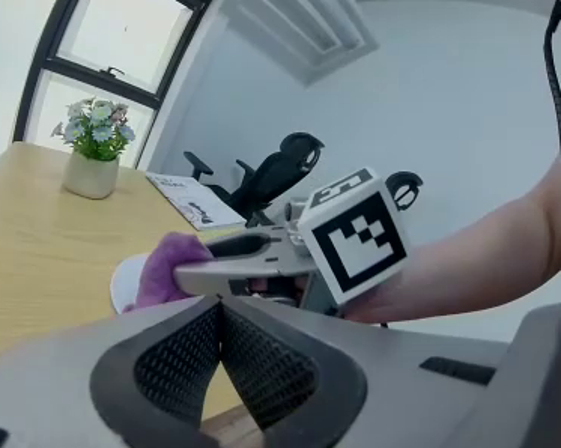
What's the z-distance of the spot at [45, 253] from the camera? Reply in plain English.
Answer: The distance from the camera to the spot at [45, 253] is 20 cm.
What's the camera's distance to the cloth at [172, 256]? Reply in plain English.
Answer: Relative to the camera, the cloth at [172, 256] sits at a depth of 19 cm.
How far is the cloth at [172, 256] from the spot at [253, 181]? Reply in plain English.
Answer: The estimated distance from the spot at [253, 181] to the cloth at [172, 256] is 100 cm.
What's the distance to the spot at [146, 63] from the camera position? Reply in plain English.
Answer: From where the picture was taken, the spot at [146, 63] is about 117 cm away.
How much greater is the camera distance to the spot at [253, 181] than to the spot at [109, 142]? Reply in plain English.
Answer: Along the viewing axis, the spot at [253, 181] lies beyond the spot at [109, 142] by 85 cm.
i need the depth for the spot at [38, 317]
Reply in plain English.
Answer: The depth of the spot at [38, 317] is 14 cm.
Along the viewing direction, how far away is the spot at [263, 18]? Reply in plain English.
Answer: The spot at [263, 18] appears at a camera distance of 126 cm.
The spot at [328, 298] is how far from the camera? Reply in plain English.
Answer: From the viewpoint of this photo, the spot at [328, 298] is 17 cm away.
